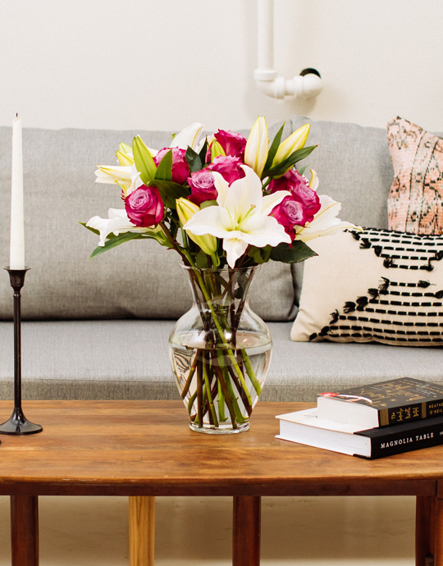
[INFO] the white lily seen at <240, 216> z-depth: 1.419 m
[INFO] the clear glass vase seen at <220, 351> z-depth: 1.494 m
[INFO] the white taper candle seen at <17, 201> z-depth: 1.491 m
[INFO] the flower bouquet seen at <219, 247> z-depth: 1.495 m
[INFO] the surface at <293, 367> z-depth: 2.012 m
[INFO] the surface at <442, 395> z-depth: 1.539 m
